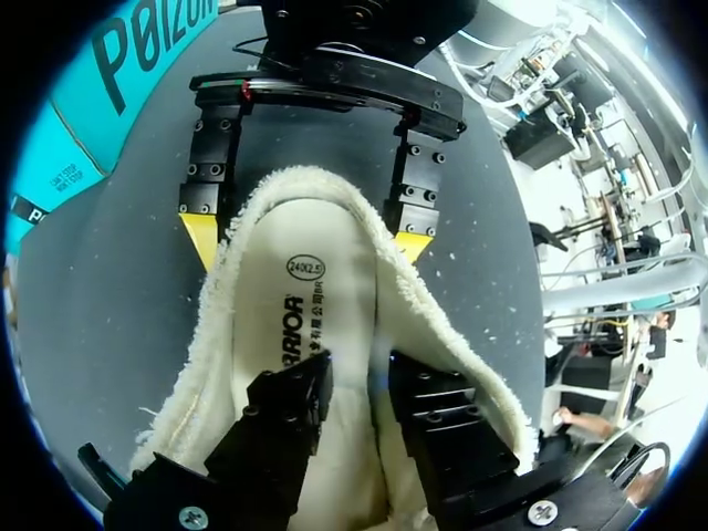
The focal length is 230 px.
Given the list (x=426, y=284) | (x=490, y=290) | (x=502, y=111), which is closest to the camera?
(x=426, y=284)

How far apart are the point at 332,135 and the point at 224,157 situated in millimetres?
101

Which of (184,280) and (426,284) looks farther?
(426,284)

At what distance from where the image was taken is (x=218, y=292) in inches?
2.94

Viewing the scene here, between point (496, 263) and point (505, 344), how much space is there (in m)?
0.074

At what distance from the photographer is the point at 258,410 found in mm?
60

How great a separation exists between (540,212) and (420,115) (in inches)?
90.20

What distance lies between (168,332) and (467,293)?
20.4 cm

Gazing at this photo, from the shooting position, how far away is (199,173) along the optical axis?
74 mm

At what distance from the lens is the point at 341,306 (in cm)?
10.3

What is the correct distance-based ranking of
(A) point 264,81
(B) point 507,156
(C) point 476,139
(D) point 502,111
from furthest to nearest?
(B) point 507,156 > (D) point 502,111 > (C) point 476,139 > (A) point 264,81

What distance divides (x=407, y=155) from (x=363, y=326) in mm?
82

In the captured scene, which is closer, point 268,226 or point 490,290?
point 268,226

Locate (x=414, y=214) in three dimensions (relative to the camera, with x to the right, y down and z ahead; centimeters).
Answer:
(2.5, -2.6, 10.3)

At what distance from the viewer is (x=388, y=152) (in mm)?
166

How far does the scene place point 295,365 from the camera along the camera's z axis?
0.280ft

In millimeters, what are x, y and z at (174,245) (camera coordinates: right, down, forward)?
(-110, -16, 105)

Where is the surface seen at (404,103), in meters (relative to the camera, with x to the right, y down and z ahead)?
(0.019, -0.072, 0.079)

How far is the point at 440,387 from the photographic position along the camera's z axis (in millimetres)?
71

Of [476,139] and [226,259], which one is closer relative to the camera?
[226,259]

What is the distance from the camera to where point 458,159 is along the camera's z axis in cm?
19.6

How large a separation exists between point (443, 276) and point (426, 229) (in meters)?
0.066

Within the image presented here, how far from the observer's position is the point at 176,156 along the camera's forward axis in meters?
0.111
